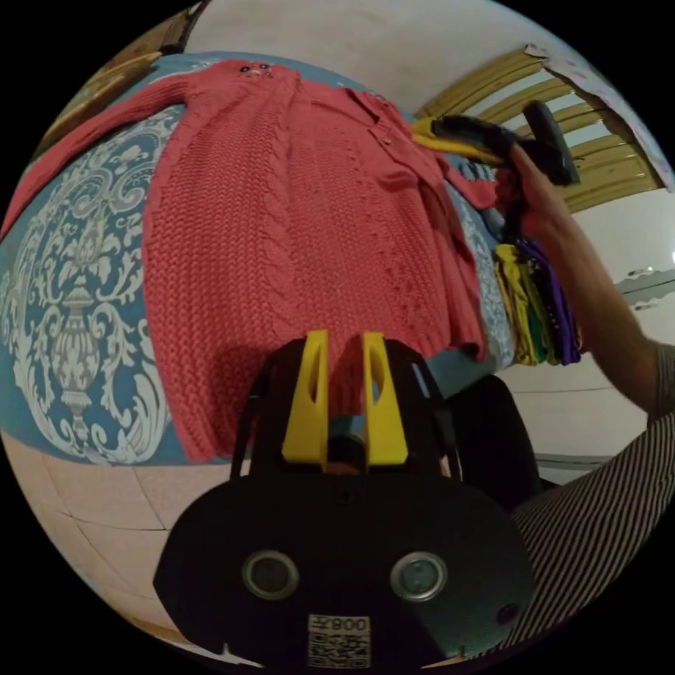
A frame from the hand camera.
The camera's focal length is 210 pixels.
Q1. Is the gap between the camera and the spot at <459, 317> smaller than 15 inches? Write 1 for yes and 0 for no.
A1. 1

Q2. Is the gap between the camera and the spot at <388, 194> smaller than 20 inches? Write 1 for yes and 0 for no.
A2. 1

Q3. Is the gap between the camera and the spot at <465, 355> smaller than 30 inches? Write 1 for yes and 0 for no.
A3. 1

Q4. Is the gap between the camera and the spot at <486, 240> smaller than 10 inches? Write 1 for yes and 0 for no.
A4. 0

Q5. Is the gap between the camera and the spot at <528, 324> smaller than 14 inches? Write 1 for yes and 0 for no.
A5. 0

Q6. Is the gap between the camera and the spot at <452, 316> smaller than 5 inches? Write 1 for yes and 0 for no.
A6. 0

